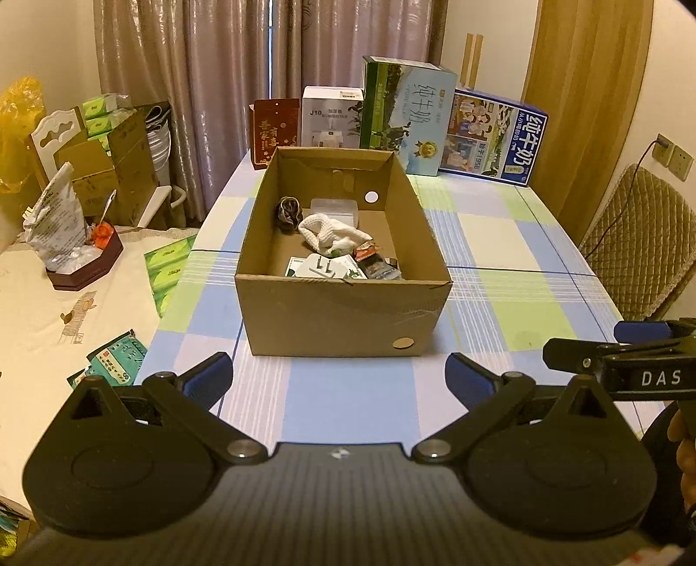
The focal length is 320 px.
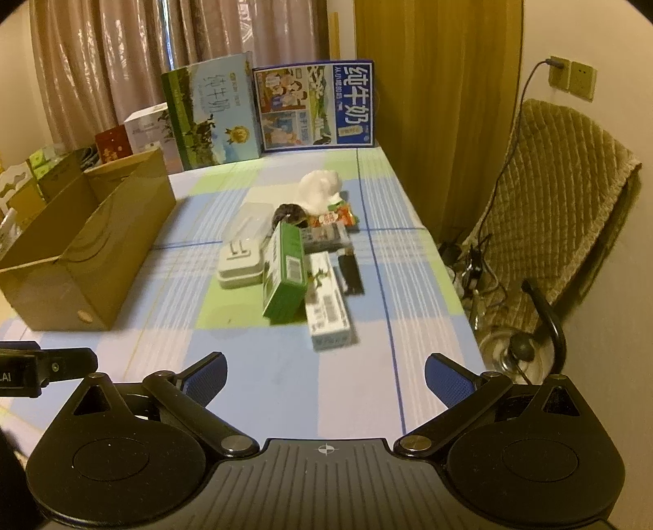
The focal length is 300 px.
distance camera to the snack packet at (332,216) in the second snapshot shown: 451 mm.
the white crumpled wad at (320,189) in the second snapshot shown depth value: 482 mm.
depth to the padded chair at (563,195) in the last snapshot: 528 mm.
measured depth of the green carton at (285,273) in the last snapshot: 306 mm.
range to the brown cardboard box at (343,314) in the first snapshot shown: 328 mm.
